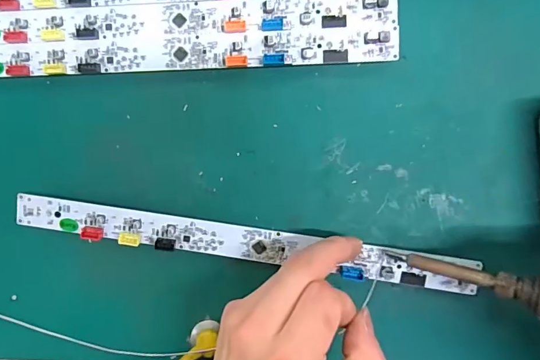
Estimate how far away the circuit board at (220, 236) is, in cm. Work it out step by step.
Edges: (16, 215), (469, 284)
Real size ≈ 28.9 cm
Apparent size = √((469 − 16)² + (284 − 215)²) = 458 px
Focal length ≈ 400 px
Distance = focal length × real size / apparent size = 400 × 28.9 / 458 = 25.2 cm
